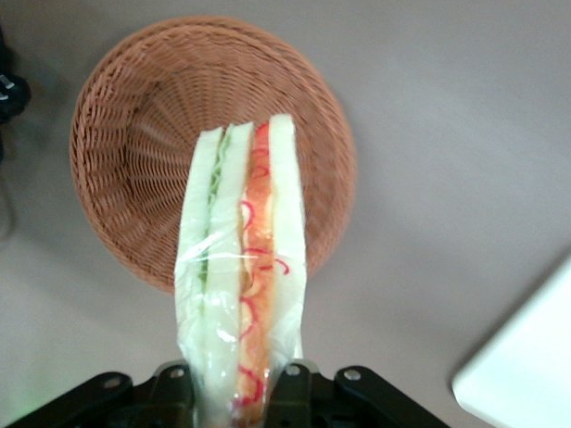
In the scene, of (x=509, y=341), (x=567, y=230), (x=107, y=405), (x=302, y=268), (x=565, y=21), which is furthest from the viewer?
(x=509, y=341)

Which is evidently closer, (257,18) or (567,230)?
(257,18)

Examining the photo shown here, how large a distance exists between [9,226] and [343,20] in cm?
47.5

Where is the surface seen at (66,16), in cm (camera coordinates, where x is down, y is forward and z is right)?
(-20.7, 38.1, -22.9)

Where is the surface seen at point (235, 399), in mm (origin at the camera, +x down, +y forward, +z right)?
(57, 110, -15)

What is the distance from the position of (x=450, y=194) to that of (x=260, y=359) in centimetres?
34.9

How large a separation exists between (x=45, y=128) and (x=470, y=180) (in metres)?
0.486

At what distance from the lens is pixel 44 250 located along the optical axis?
18.55 inches

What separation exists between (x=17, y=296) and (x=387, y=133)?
0.534 meters

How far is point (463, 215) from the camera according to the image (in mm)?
403

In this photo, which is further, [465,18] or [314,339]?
[314,339]

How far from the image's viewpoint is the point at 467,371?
0.460 m

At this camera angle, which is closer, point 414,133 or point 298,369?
point 298,369

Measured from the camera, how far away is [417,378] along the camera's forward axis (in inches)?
18.69

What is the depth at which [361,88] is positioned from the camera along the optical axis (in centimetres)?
37.4

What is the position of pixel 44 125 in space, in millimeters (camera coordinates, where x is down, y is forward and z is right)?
(-103, 420, -280)

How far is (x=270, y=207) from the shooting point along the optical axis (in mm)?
131

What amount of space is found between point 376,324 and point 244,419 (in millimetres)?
380

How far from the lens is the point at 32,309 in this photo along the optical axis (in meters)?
0.502

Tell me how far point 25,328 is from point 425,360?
1.840 feet

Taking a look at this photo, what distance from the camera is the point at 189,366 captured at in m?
0.120

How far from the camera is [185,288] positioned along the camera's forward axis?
4.79 inches

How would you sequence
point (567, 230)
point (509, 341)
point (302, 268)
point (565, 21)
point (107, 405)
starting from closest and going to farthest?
point (107, 405) → point (302, 268) → point (565, 21) → point (567, 230) → point (509, 341)
